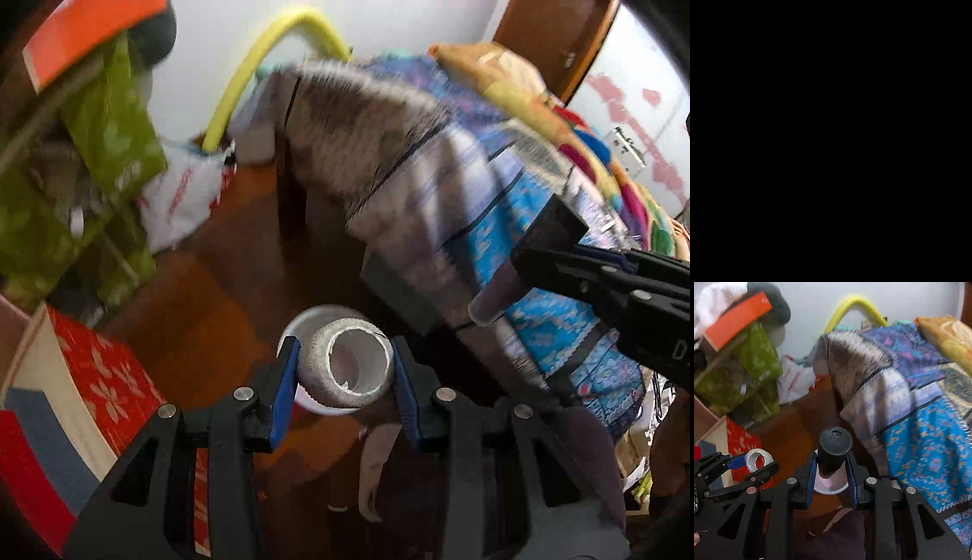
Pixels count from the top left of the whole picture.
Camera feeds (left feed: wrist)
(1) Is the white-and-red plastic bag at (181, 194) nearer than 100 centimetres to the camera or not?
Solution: Yes.
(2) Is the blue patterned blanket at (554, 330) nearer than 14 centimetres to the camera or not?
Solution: No.
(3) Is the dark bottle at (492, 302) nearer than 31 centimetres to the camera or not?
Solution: Yes.
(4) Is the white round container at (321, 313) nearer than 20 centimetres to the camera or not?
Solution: No.
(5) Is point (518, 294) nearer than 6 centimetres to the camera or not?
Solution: No.
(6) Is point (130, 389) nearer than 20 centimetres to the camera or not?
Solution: No.
